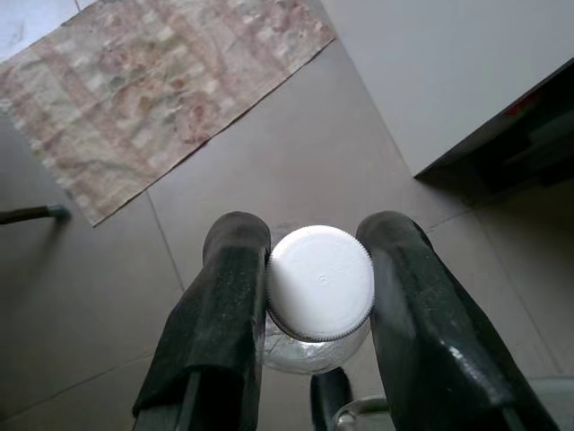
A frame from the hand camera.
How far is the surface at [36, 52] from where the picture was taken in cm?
74.7 centimeters

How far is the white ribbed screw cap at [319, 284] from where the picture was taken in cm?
8.4 centimeters

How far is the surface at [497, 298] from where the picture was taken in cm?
71.2 centimeters

